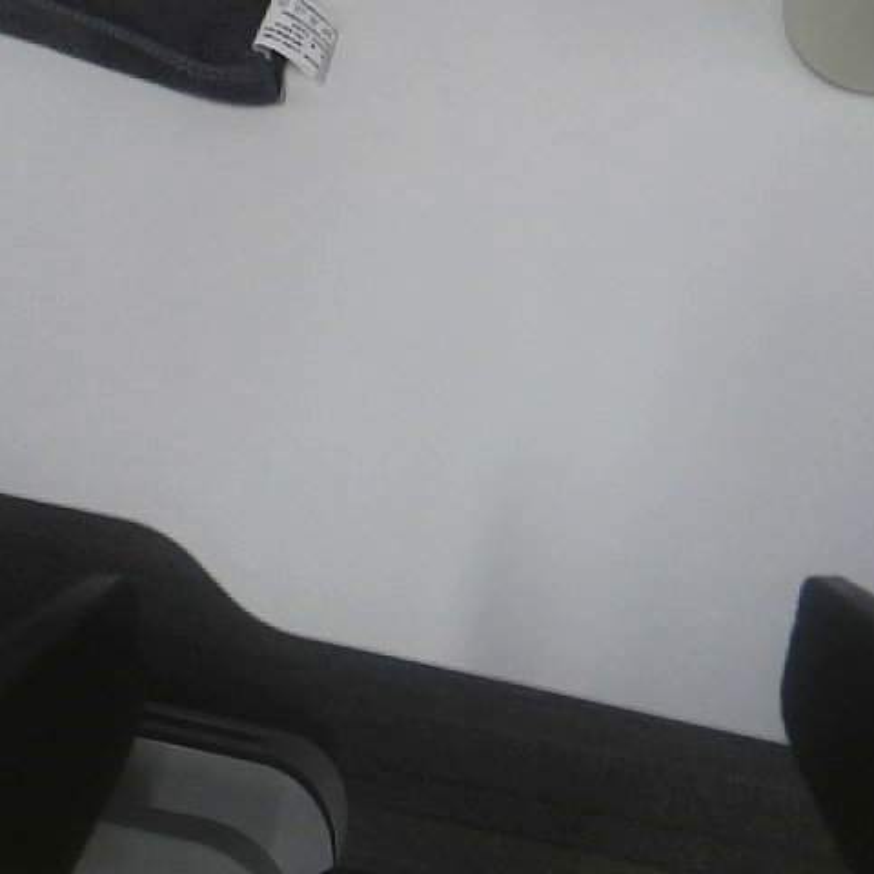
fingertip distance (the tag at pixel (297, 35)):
27 cm.
